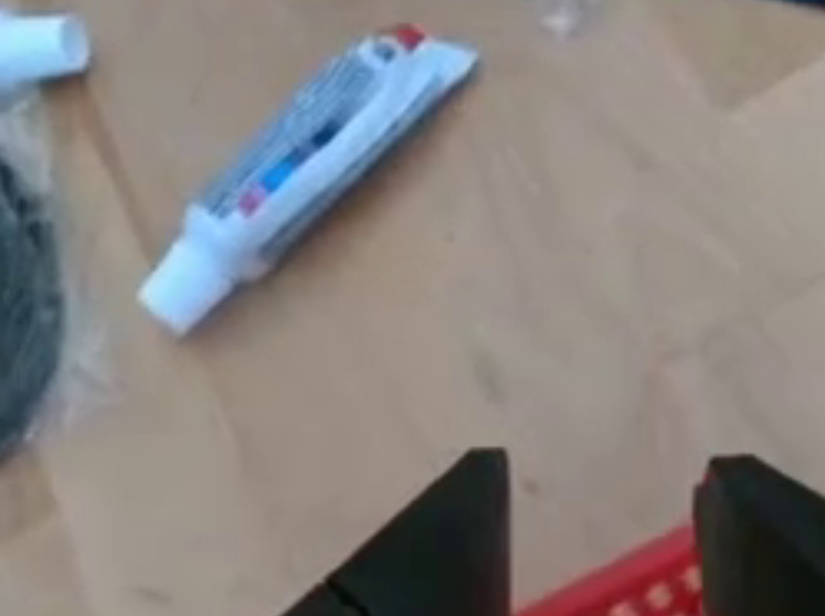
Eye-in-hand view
Tell me how wide the white tube @ (392, 81) is. [inches]
=> 1.0 inches
how long is the white tube @ (392, 81)
[inches]
=> 3.8 inches
